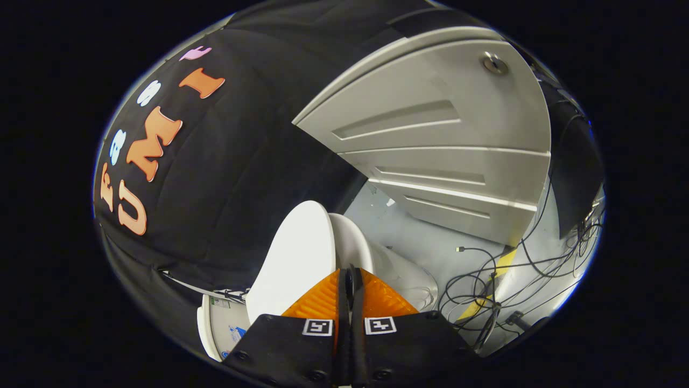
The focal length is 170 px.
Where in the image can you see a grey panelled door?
(441,140)

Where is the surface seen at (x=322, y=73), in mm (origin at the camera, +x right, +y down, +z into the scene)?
(-193, -1025, 917)

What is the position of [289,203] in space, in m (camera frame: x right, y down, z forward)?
(-0.445, 0.057, 1.245)

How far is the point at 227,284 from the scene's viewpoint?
113.1 centimetres

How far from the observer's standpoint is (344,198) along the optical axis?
156.9 centimetres

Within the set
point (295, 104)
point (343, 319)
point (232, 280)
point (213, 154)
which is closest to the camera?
point (343, 319)

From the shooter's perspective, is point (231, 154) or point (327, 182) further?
point (327, 182)

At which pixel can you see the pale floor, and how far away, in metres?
(430, 242), 0.766 metres

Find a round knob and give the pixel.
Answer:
[494,65]

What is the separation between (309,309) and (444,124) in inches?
9.07

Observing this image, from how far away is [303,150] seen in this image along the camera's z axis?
1141 millimetres

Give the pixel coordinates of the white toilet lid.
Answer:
[295, 258]

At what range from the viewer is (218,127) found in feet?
2.341

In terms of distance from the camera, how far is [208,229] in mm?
881

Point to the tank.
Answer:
[216,323]

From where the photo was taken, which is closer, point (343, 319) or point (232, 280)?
point (343, 319)

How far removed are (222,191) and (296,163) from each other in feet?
1.830

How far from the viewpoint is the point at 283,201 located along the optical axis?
1.206 meters

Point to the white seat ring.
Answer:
[352,239]

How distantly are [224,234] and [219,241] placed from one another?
0.089m

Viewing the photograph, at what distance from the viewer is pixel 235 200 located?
965mm

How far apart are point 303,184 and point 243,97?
848mm

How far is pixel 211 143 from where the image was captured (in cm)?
72.4
